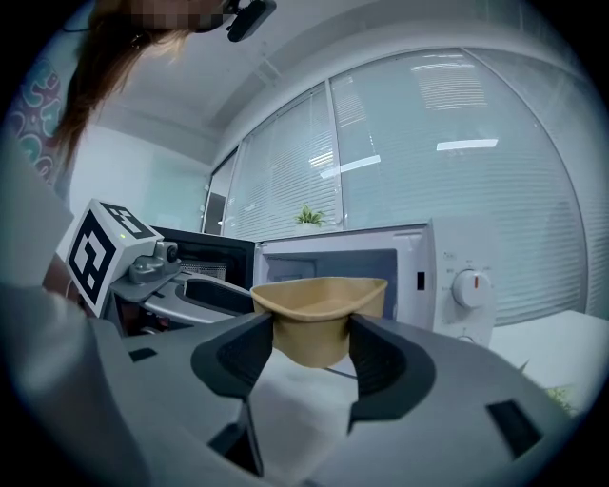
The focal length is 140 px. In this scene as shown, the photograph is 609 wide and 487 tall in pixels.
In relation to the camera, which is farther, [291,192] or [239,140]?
[239,140]

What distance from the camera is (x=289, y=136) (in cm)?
85.6

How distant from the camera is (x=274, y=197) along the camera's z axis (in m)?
0.83

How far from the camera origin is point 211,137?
1.88 meters

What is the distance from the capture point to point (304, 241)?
0.862 ft

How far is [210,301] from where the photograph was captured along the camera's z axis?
14.5cm

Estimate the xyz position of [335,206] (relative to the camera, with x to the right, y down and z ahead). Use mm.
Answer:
(117, -154, 576)

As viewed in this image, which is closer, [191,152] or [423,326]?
[423,326]

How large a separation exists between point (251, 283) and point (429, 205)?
1.871 feet

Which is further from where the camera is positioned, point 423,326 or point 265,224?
point 265,224

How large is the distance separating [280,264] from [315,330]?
1.040 feet

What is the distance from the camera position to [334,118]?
0.65 meters

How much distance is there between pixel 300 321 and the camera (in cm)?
8.2

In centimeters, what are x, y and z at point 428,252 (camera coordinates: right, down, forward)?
(14.7, 1.0, 14.4)

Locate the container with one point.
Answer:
(319, 313)

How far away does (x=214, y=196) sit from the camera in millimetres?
1842

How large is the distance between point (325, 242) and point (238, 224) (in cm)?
99.2

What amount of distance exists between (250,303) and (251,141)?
160.2cm
